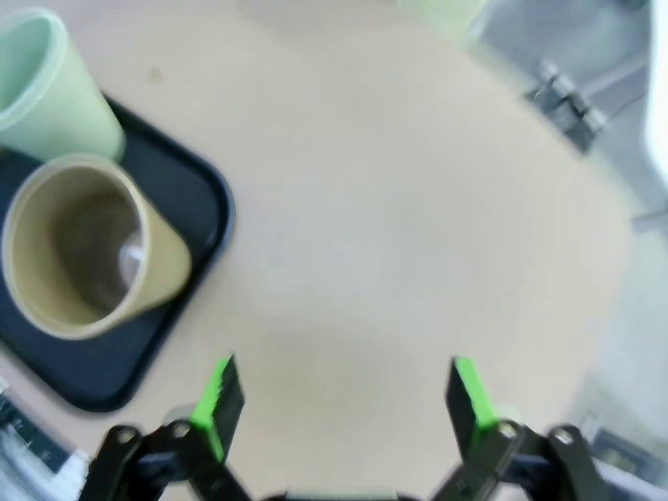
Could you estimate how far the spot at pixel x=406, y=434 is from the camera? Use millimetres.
339
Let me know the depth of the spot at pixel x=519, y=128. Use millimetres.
381
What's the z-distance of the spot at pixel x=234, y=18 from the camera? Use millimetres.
324
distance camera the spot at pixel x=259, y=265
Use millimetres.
319
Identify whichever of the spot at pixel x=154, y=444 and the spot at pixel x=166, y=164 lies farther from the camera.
spot at pixel x=166, y=164
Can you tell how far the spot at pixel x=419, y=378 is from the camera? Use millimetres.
344
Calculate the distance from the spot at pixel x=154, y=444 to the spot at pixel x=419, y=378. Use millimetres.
295
